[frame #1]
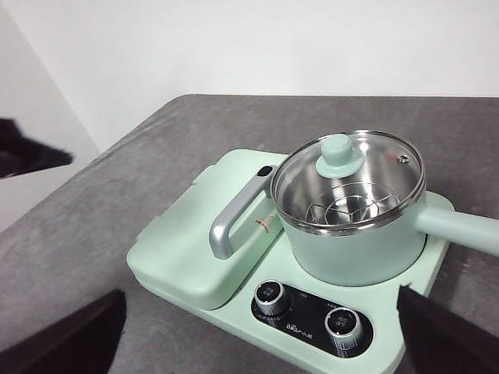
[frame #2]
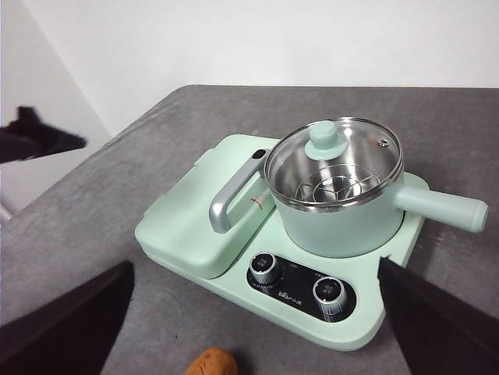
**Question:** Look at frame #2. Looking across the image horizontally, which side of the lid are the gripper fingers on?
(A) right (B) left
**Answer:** B

